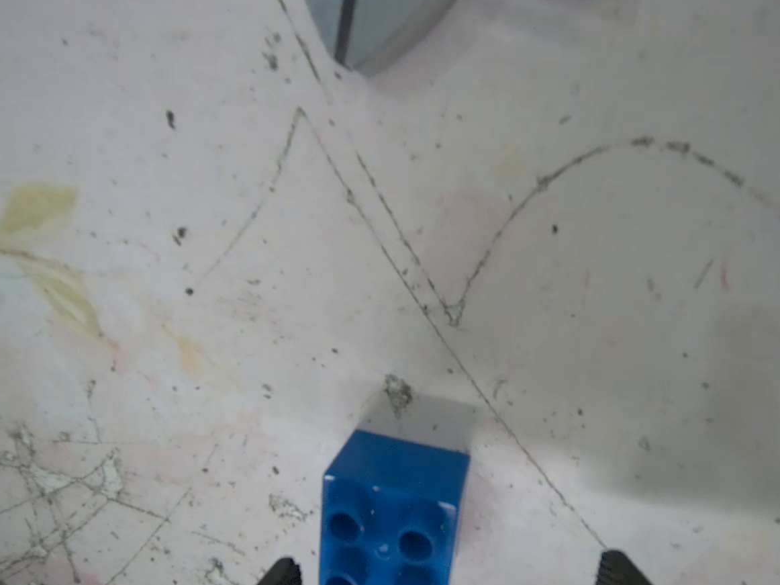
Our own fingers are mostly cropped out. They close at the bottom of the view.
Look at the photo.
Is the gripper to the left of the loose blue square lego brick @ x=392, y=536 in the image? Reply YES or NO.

NO

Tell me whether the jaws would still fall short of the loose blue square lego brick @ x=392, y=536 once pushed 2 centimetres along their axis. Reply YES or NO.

NO

